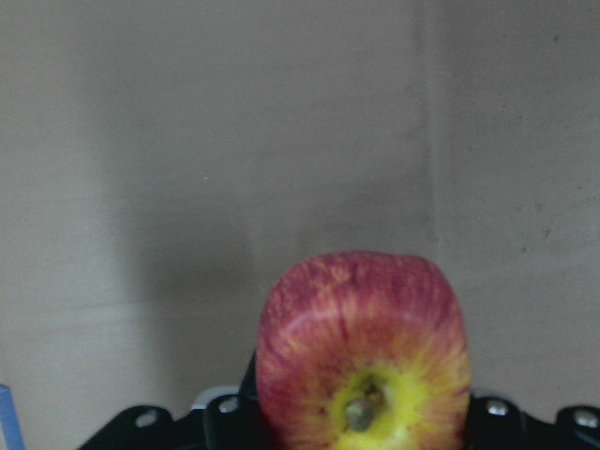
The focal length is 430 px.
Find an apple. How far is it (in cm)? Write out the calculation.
Pixel: (363, 355)
Opposite edges: (257, 350), (467, 350)
Span in the image = 467 − 257 = 210 px
True span ≈ 5.8 cm
Distance from the camera = focal length × true span ÷ span in the image = 430 × 5.8 ÷ 210 = 11.9 cm
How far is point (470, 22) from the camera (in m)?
0.185
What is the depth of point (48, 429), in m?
0.214
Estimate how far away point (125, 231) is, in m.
0.195
